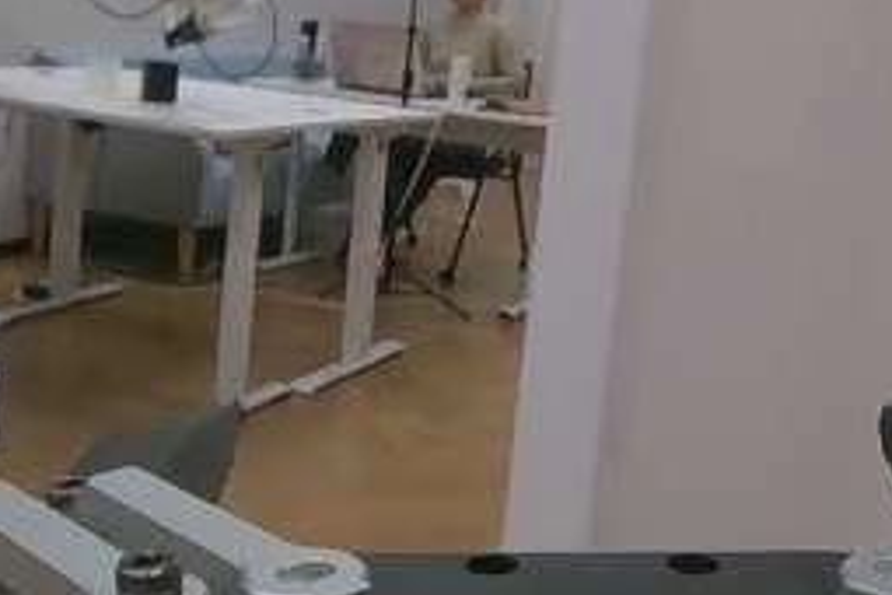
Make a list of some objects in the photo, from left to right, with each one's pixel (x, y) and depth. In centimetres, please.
- black cup: [159, 82], 324.6 cm
- grey sofa: [176, 187], 453.2 cm
- laptop: [365, 57], 474.5 cm

